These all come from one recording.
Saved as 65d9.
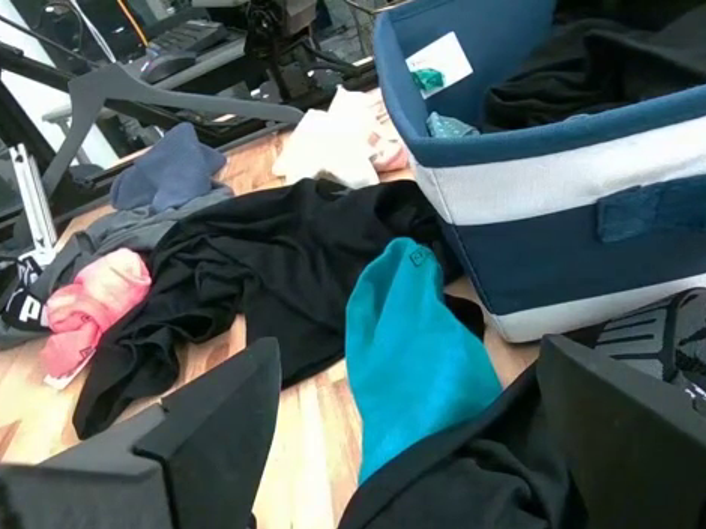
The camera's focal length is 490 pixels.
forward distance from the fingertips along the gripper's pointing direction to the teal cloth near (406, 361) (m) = 0.102
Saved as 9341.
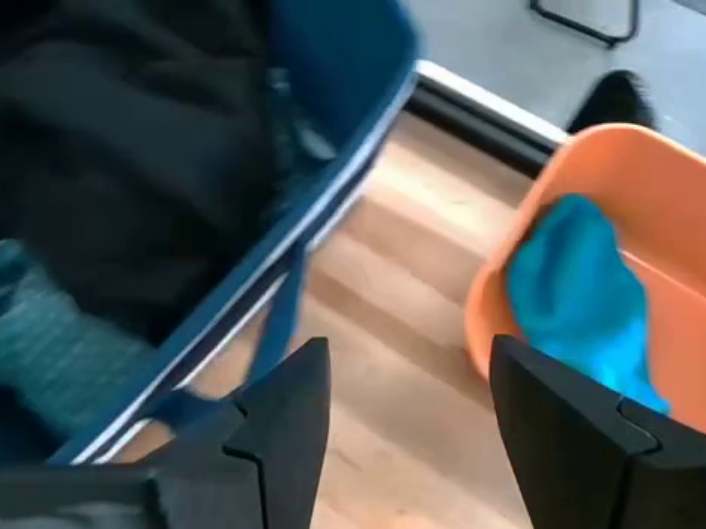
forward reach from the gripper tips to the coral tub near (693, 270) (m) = 0.167
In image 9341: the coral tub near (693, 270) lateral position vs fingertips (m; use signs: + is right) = 0.176
